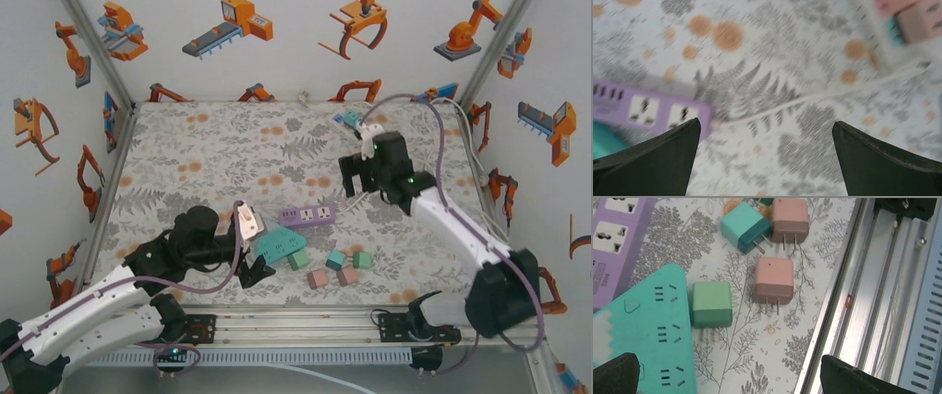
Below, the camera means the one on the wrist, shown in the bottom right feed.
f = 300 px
> how far r the fingers from the teal triangular socket at <642, 337>
Tell me briefly.
approx 156 millimetres
> how far is the aluminium rail at <879, 292> in front of gripper along the direction its pointing
Tell me briefly.
170 millimetres ahead.
> Must the end effector translate rightward to align with the aluminium rail at <879, 292>? True or false?
true
